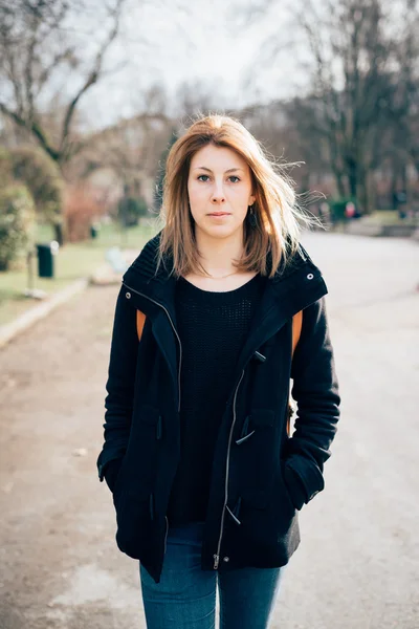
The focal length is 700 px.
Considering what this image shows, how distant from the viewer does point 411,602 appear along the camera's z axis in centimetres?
328

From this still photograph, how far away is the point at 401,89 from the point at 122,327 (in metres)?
43.2

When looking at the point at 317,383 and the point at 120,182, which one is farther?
the point at 120,182

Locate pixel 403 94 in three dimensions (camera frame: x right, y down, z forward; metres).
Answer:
(11.45, -12.93, 41.47)

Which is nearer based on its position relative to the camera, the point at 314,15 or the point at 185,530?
the point at 185,530

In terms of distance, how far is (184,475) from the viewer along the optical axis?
6.65 ft

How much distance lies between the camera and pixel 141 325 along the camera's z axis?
211cm

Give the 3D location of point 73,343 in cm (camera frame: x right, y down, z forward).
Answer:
(-185, 39, 959)

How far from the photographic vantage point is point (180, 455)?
201 cm

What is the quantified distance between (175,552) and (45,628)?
1.42 metres

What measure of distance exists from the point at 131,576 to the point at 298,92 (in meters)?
41.3

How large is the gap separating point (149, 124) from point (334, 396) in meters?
39.3

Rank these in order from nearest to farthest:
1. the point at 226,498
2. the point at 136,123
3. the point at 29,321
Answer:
the point at 226,498 → the point at 29,321 → the point at 136,123

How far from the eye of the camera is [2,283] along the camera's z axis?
50.0 feet

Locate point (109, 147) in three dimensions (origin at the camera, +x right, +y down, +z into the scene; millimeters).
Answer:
(-5376, -8979, 37812)

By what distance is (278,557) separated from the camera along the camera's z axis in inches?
79.2

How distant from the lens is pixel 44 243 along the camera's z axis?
17047mm

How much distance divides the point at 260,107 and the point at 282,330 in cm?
3368

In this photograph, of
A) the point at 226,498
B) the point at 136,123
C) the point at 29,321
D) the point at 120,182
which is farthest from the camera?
the point at 120,182

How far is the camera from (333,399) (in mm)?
2117

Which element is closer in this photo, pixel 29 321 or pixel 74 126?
pixel 29 321

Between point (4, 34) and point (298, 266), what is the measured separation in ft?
27.5

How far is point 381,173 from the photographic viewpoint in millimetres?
70750
